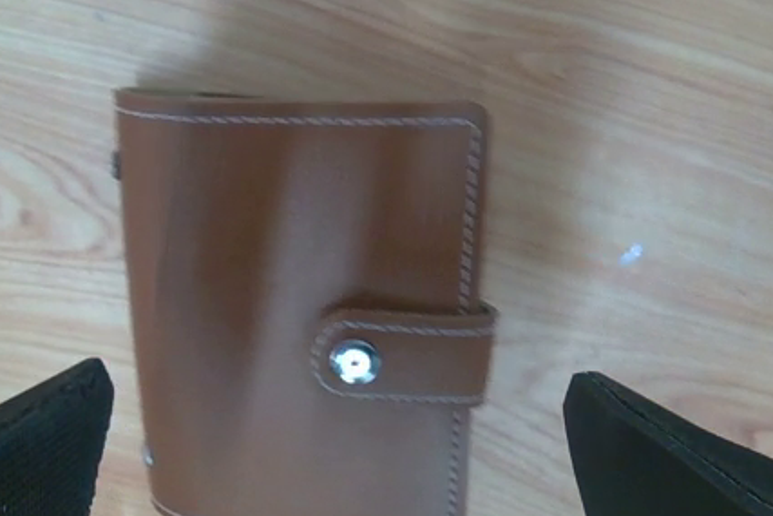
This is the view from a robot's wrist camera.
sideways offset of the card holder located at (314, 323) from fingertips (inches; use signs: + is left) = 0.2
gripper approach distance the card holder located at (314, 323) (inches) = 0.7
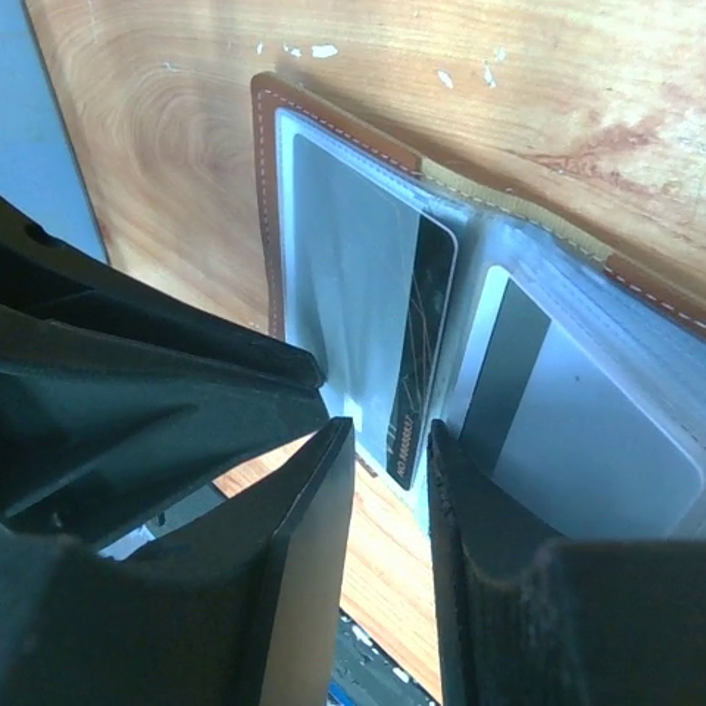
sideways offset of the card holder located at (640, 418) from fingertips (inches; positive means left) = -1.7
